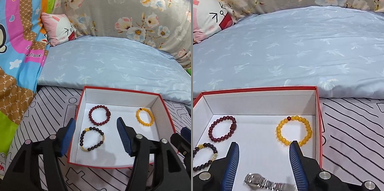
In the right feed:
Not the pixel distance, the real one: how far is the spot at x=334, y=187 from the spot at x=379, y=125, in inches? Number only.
9.3
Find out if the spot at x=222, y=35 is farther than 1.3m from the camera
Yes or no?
no
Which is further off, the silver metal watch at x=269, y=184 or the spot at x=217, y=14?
spot at x=217, y=14
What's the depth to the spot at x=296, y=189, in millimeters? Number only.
185
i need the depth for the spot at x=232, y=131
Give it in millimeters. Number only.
273
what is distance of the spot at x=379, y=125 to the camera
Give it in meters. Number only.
0.252
